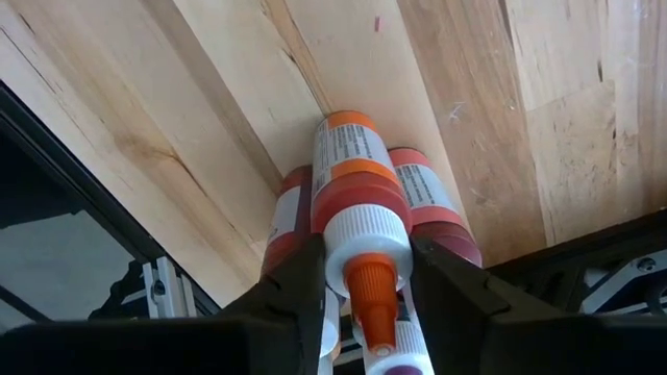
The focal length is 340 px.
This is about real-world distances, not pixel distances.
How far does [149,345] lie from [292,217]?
104 mm

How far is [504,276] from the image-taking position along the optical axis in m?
0.221

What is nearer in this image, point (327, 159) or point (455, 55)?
point (327, 159)

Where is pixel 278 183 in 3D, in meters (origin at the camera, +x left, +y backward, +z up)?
(0.034, -0.190, 0.003)

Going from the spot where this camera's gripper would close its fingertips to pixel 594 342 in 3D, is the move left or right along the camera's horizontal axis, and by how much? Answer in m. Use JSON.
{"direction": "right", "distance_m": 0.018}

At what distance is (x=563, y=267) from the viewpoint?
20.7 cm

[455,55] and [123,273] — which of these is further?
[123,273]

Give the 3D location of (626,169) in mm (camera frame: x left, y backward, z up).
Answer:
(-165, -192, 11)

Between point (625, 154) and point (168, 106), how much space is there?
0.810ft

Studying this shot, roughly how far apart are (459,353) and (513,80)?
142mm

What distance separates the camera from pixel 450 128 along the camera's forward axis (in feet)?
0.577

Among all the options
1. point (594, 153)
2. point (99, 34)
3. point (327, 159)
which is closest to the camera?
point (327, 159)

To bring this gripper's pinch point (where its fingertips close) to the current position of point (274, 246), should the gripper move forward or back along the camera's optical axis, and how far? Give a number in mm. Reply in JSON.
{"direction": "forward", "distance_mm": 21}

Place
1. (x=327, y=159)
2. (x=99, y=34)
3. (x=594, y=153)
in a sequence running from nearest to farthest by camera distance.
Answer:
1. (x=327, y=159)
2. (x=99, y=34)
3. (x=594, y=153)

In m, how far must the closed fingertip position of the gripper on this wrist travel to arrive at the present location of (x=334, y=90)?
0.087

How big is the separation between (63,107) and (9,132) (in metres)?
0.031

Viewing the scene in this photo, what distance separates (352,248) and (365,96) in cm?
9.9

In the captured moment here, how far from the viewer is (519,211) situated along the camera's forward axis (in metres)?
0.205

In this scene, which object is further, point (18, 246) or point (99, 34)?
point (18, 246)

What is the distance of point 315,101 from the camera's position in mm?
167

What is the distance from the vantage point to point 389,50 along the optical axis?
0.156m

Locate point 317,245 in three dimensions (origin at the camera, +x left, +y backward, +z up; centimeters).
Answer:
(0.6, -9.3, -1.6)

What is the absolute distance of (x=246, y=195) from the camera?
0.193 meters

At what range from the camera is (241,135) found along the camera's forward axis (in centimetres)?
17.5

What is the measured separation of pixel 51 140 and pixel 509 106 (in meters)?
0.235

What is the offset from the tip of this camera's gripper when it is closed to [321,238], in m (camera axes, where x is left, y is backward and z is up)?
(0.016, 0.010, 0.004)

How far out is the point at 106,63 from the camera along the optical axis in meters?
0.155
